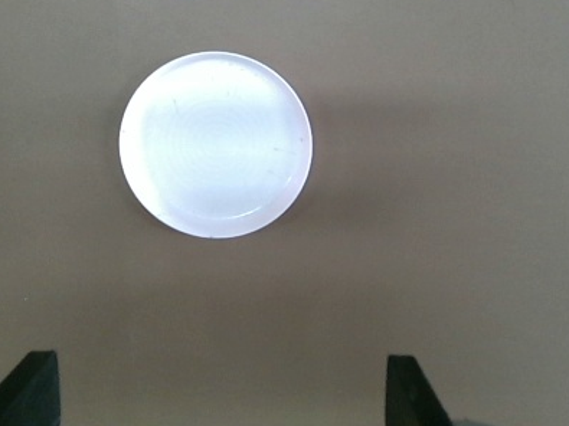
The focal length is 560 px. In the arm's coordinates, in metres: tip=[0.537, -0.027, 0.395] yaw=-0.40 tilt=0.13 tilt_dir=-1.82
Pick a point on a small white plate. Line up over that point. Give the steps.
Small white plate: pixel (215, 141)
Going straight down, the gripper lands at: (242, 129)
Gap right in the image ≈ -0.027 m
Gap up in the image ≈ -0.013 m
Image right, in the arm's axes = (cos(yaw), sin(yaw)) = (cos(-0.40), sin(-0.40)) = (0.921, -0.389)
Image up, in the arm's axes = (-sin(yaw), cos(yaw)) = (0.389, 0.921)
Move = gap right * image right + gap up * image up = -0.027 * (0.921, -0.389) + (-0.013) * (0.389, 0.921) = (-0.030, -0.001) m
Goal = tip + move = (0.537, -0.027) + (-0.030, -0.001) = (0.507, -0.028) m
Distance to move = sqrt((-0.030)^2 + (-0.001)^2) = 0.030 m
Lined up before moving (within 0.02 m)? 0.030 >= 0.02, so no
